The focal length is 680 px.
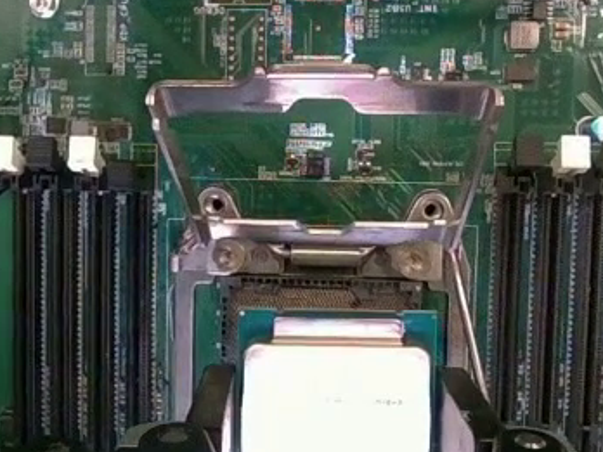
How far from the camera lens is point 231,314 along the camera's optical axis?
7.03 inches

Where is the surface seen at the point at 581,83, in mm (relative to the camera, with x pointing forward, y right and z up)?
(173, 71, 36)

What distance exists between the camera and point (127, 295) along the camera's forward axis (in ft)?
0.59

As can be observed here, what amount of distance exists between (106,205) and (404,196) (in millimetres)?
78

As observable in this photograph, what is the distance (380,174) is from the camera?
17.7 cm

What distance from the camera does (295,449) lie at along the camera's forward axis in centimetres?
14.0

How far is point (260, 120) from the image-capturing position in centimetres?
17.8

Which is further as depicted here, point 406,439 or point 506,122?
point 506,122

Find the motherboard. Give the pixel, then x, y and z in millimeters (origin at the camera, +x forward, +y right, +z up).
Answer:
(557, 9), at (172, 64, 55)

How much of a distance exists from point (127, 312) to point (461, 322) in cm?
8.8

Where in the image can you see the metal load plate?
(323,104)

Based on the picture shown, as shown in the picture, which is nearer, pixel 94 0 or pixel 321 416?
pixel 321 416

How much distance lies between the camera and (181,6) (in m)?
0.18

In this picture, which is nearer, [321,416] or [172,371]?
[321,416]

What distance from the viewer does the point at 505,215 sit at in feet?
0.57

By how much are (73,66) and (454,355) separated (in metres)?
0.13

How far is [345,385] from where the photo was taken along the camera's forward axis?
0.461 ft

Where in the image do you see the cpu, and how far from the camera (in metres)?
(333,451), 0.140 metres

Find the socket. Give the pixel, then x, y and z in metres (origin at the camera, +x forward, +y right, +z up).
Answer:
(323, 290), at (0.175, 0.005, -0.016)

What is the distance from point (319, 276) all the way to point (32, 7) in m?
0.10

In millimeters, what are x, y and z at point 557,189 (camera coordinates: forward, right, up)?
(166, 61, 9)
